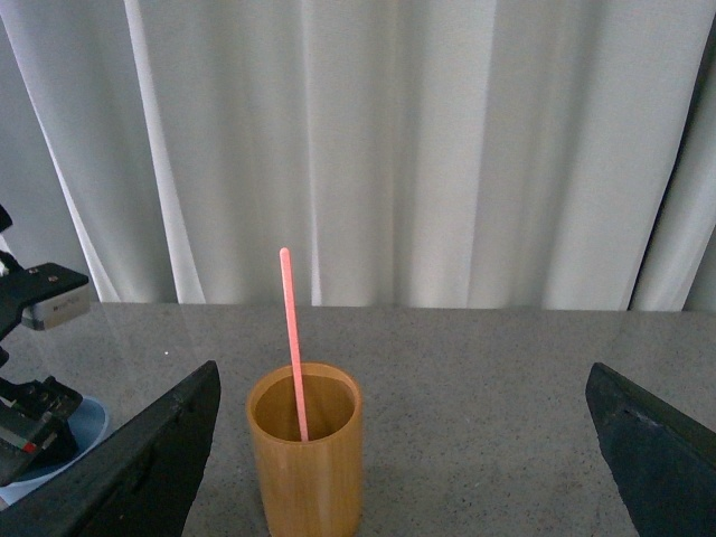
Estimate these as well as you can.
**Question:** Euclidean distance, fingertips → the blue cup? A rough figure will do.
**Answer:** 34 centimeters

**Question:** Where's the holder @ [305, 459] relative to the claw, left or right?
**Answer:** left

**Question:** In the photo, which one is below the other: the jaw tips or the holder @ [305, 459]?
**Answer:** the holder @ [305, 459]

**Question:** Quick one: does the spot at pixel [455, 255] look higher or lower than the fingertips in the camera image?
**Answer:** higher

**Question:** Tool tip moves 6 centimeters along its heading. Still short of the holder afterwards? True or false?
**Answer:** true

